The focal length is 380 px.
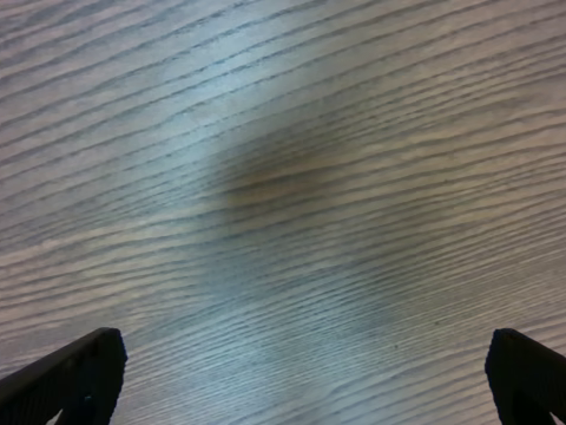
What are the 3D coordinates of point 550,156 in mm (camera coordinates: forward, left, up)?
(242, -176, 37)

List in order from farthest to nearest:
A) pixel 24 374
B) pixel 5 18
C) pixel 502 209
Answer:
1. pixel 502 209
2. pixel 5 18
3. pixel 24 374

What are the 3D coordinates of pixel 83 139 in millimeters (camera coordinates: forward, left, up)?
(224, 114, 42)

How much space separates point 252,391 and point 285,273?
9.4 centimetres

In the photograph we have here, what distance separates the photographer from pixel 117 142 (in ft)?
0.738

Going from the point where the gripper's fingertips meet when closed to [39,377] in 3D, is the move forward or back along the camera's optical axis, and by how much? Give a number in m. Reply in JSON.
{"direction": "back", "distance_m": 0.025}

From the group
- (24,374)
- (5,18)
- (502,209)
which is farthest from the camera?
(502,209)

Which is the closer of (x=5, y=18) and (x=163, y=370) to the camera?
(x=5, y=18)

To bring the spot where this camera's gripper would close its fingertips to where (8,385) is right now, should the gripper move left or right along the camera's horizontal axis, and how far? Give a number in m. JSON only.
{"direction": "left", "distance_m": 0.051}

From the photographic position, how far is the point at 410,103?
0.228 m

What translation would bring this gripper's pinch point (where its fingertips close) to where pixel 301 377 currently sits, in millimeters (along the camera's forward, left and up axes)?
(180, -9, -84)

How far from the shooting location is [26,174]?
8.93 inches

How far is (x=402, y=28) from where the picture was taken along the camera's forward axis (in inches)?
8.54

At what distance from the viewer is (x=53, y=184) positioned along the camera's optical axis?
229 millimetres

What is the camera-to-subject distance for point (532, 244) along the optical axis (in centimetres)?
25.9

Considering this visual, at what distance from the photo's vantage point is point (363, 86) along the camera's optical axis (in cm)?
22.4

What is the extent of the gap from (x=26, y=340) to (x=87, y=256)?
0.240 ft

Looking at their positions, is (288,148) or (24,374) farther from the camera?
(288,148)

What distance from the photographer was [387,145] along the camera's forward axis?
23.4 cm

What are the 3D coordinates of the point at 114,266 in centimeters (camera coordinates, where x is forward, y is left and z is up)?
(24.5, 10.5, -3.4)

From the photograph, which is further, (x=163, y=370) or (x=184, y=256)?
(x=163, y=370)

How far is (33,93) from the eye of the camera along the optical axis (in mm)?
216

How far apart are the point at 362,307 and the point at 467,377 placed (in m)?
0.107

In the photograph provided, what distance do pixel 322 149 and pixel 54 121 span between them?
0.505 ft

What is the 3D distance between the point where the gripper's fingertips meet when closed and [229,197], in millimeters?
154

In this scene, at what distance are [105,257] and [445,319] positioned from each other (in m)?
0.234

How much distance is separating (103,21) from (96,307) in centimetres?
17.1
